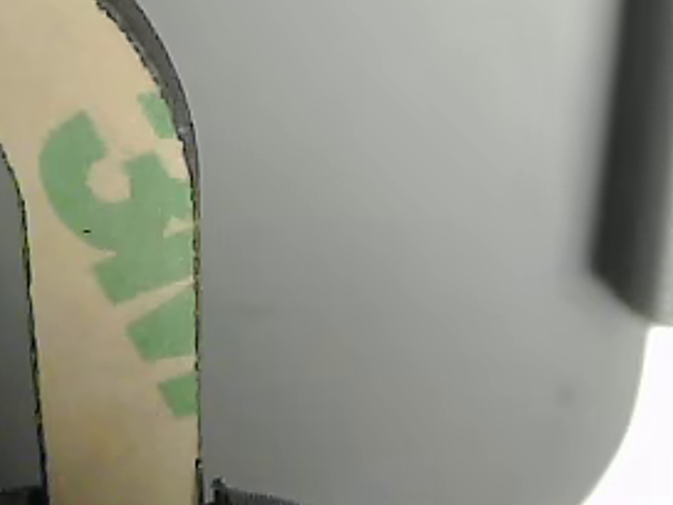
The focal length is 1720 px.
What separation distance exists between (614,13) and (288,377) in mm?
64

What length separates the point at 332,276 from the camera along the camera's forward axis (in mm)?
222

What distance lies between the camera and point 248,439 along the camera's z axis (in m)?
0.227

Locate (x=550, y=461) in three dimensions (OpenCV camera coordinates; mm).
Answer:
(29, 28, 229)

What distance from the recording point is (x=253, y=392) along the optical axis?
0.225 metres

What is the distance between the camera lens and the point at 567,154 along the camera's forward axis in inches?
8.61

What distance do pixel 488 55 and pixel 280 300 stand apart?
41 millimetres

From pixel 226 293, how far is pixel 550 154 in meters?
0.046

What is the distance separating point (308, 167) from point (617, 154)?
1.58 inches

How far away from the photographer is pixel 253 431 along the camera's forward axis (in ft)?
0.743

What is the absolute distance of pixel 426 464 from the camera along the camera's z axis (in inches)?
9.00

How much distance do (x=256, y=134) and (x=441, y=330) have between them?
35 mm

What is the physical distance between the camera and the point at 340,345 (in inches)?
8.82

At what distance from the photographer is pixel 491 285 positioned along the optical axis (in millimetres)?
223

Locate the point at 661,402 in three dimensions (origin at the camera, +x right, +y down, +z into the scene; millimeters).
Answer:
(45, 21, 232)

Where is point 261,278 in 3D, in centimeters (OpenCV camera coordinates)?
(-1.0, 0.3, 22.1)

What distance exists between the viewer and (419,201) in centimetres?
22.0

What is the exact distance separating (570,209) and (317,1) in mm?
42
